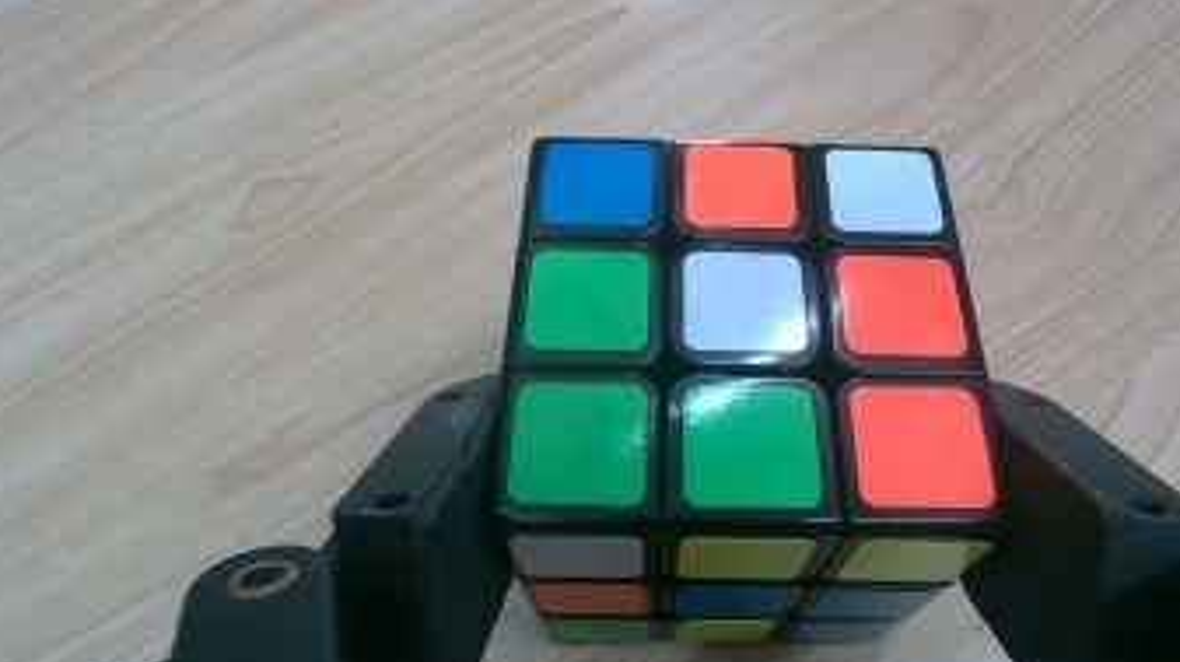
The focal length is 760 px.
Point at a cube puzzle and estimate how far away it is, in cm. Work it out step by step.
Location: (747, 488)
Endpoints: (505, 390), (985, 390)
Size in the image = 985 - 505 = 480 px
Physical size: about 5.0 cm
Distance = focal length * physical size / size in the image = 760 * 5.0 / 480 = 7.9 cm
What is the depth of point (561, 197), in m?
0.087
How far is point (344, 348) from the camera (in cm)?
15.4
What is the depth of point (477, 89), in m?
0.188
